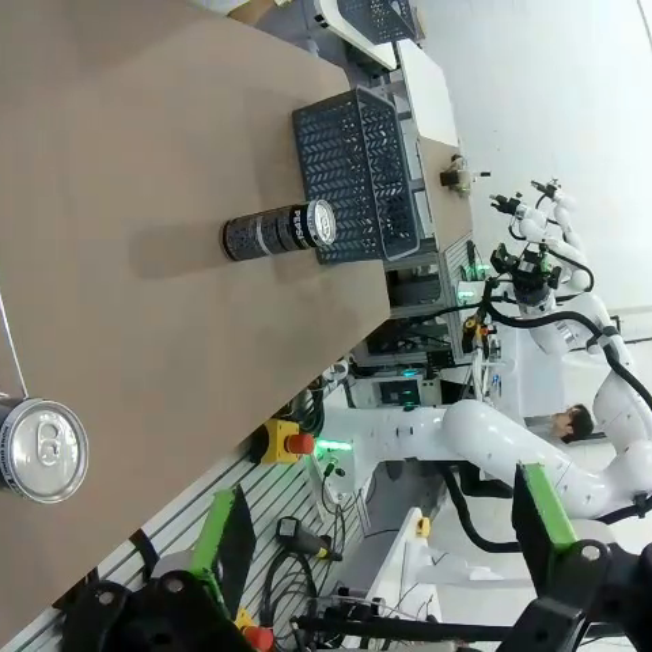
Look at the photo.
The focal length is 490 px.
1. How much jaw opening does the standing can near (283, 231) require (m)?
0.053 meters
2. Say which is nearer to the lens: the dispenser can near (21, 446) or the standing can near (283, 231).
The dispenser can
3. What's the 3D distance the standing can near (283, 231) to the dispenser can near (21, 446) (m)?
0.415 meters
